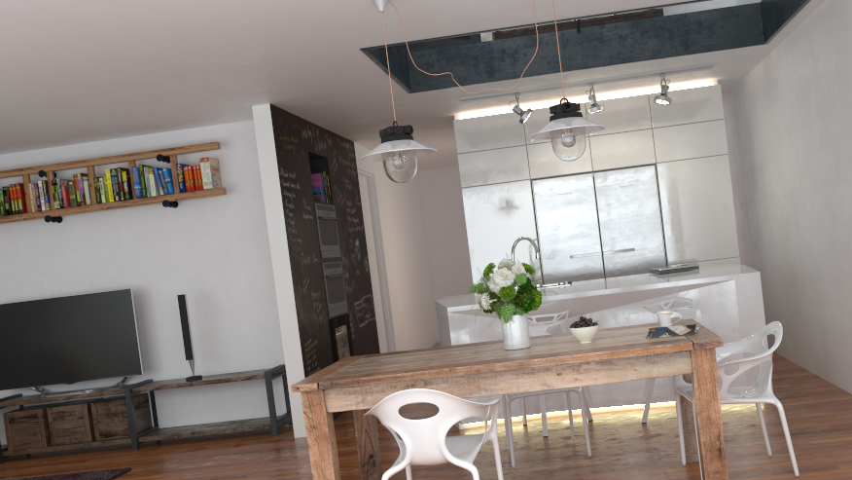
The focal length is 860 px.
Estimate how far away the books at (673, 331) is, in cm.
407.4
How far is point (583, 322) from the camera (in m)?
4.07
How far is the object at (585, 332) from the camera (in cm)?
411.6
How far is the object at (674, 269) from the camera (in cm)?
649.3
